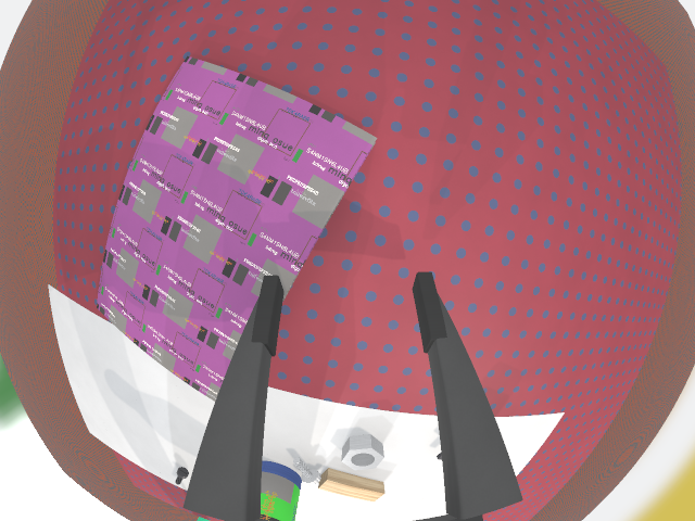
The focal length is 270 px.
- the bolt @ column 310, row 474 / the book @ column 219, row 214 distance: 24.2 cm
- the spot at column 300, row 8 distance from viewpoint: 13.7 cm
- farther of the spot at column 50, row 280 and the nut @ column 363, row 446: the spot at column 50, row 280
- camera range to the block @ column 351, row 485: 19.9 cm
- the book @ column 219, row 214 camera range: 15.5 cm
